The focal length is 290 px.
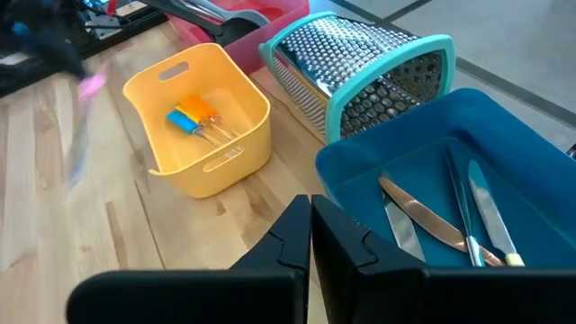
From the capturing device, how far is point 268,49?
1.301 feet

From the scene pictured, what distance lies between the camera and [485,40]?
5.652 feet

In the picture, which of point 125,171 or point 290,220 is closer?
point 290,220

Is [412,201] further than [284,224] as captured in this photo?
Yes

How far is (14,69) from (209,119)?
1.563 feet

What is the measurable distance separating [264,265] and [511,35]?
2.245 meters

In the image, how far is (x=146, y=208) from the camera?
364mm

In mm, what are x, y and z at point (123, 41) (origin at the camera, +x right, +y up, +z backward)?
(-359, 260, -639)

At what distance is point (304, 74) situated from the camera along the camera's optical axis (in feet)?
1.037

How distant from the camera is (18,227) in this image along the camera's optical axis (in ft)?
1.252

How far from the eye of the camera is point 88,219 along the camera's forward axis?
1.212 feet

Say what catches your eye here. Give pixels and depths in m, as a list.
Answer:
- teal tray (432, 171): 0.321 m
- orange tray (199, 117): 0.420 m

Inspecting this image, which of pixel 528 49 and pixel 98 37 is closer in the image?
pixel 98 37

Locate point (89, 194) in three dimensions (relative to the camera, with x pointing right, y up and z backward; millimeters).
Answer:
(-267, -46, -393)

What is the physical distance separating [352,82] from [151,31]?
0.568 metres

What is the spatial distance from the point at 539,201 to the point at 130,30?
753 millimetres

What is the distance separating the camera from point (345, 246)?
0.227 feet

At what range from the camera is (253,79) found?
47.8 centimetres
